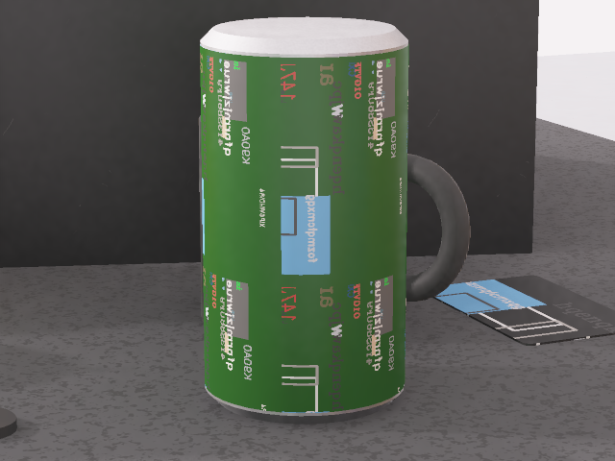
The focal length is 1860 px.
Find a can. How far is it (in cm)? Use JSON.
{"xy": [305, 216], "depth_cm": 56.8}
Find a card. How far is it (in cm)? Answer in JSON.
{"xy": [530, 309], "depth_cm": 71.5}
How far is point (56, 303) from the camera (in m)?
0.729
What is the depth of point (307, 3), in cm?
77.2
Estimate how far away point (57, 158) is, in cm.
77.5
